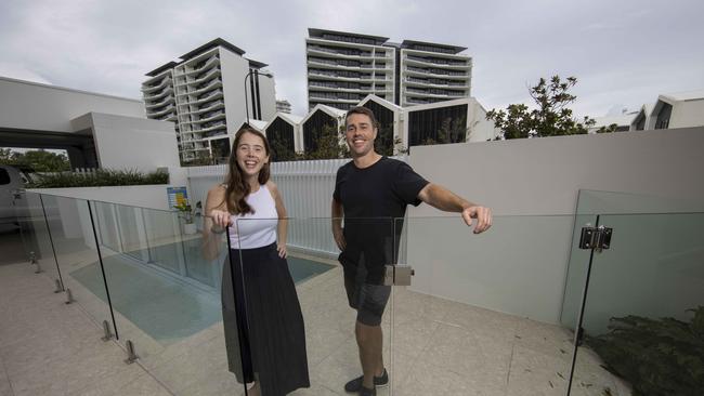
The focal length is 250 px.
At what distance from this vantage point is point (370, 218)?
1.25m

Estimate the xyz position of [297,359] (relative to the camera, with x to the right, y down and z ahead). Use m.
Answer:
(-0.34, 1.00, 1.53)

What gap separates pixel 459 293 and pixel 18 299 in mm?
5185

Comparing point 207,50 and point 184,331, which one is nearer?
point 184,331

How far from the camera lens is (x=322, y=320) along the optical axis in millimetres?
1694

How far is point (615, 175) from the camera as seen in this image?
6.71 feet

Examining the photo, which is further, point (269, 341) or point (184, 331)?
point (184, 331)

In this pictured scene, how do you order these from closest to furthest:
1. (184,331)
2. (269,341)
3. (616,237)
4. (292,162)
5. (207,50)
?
(269,341)
(616,237)
(184,331)
(292,162)
(207,50)

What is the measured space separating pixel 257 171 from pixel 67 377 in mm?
2259

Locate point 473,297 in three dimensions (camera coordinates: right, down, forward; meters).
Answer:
(1.17, 0.95, 2.37)

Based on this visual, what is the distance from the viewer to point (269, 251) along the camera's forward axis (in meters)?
1.30

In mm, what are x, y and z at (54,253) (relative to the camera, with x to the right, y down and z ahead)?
(-4103, 770, 3422)

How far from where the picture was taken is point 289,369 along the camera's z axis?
1.49m

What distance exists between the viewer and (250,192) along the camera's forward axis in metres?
1.34

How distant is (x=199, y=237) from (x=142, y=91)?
207 ft

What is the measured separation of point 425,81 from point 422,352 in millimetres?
47105

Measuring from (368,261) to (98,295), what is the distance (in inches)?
120

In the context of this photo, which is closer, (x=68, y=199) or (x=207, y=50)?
(x=68, y=199)

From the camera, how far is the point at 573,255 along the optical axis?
6.20ft

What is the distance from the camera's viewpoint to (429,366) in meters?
1.92

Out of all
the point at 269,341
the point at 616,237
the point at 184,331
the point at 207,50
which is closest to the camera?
the point at 269,341

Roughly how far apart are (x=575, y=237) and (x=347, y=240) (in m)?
1.61

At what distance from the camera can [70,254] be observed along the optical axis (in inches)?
121
